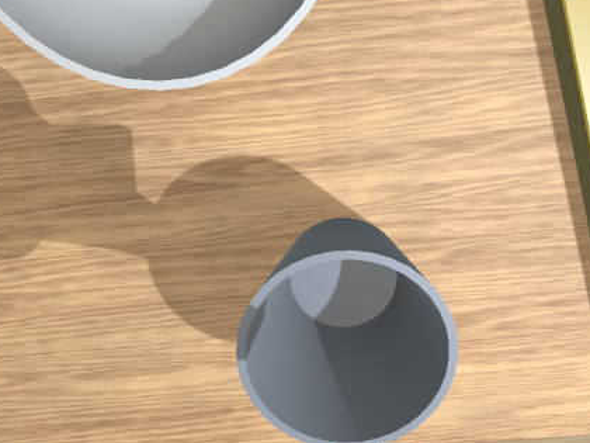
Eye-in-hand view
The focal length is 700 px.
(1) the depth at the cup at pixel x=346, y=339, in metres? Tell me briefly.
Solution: About 0.296 m.
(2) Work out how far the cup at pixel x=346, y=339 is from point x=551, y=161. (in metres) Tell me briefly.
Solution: About 0.113 m, straight-line.
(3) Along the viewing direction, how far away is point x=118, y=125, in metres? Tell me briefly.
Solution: Close to 0.290 m.
